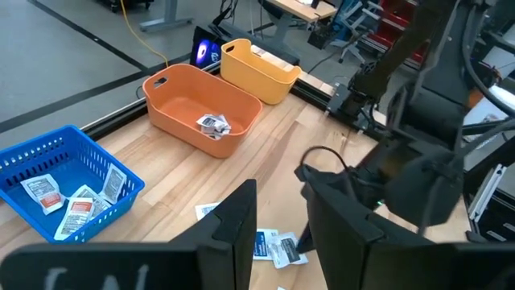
Starting from the centre of the picture, which direction leads toward the blue plastic basket near x=63, y=154, left or right? Return JSON.
Answer:
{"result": "left"}
Ignoring the half of the frame that the blue plastic basket near x=63, y=154 is in, which half remains to look at, right or left? Return JSON.
Answer:
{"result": "right"}
